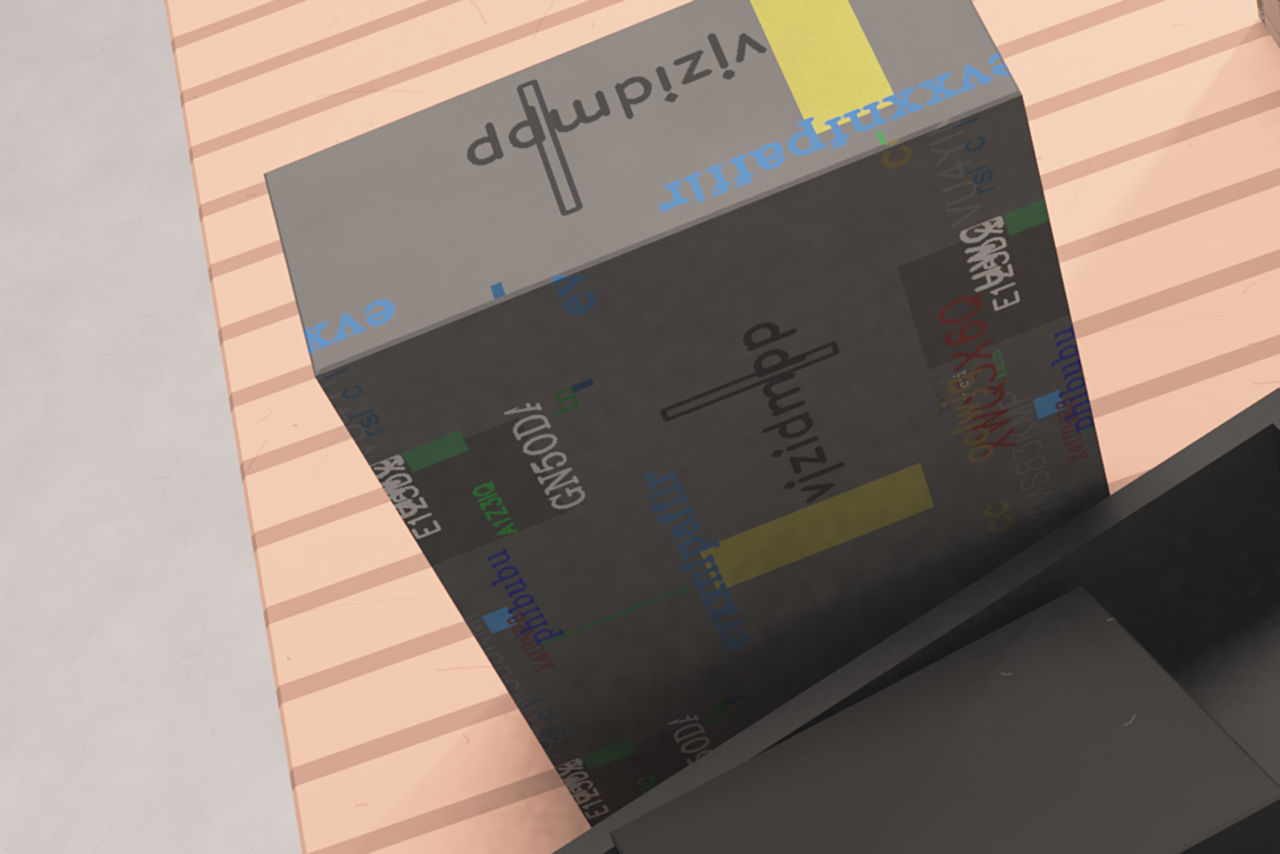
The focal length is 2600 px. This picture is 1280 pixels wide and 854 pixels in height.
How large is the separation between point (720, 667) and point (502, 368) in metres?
0.145

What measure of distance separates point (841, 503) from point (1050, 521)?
2.56 inches

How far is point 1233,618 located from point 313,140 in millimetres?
385

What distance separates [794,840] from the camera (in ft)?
2.020

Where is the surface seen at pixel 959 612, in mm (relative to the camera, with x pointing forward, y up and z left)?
(658, -47, -81)

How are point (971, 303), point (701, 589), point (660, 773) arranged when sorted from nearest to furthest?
1. point (971, 303)
2. point (701, 589)
3. point (660, 773)

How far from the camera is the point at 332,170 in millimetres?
599

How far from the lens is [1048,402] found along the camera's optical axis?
642 mm

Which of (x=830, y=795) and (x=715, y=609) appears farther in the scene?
(x=715, y=609)

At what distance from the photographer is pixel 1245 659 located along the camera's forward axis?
710 millimetres

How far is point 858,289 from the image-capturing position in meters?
0.591

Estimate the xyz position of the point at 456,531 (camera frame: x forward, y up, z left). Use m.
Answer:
(0.618, -0.025, 0.044)

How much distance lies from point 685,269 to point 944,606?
13.8 centimetres

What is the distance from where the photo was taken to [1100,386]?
779 millimetres

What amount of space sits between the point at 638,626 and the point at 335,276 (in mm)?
139

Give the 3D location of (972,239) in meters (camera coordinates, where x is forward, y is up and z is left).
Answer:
(0.588, 0.042, -0.075)

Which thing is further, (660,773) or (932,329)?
(660,773)

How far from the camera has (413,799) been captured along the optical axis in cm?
75.9

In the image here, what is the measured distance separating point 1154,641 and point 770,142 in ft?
0.716

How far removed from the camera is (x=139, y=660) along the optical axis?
190.8cm

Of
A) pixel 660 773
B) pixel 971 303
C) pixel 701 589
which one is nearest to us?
pixel 971 303

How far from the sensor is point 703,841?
0.626 metres

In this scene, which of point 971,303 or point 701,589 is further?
point 701,589
